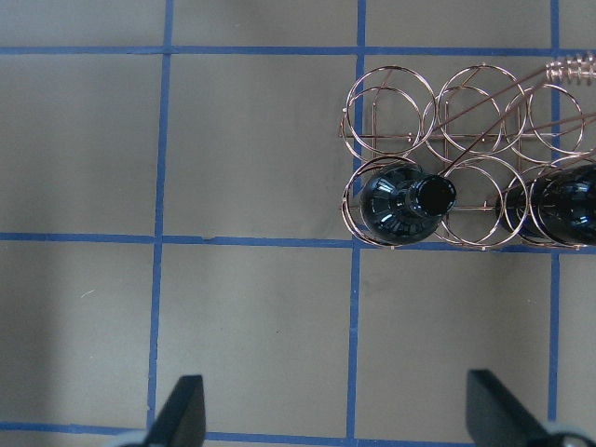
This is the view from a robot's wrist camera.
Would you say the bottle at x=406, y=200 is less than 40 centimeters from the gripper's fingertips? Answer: Yes.
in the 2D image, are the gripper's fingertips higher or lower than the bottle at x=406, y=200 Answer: Lower.
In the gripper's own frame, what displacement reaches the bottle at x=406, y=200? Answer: 6.0 centimeters to the right / 6.2 centimeters up / 13.9 centimeters forward.
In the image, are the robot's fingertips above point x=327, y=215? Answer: No.
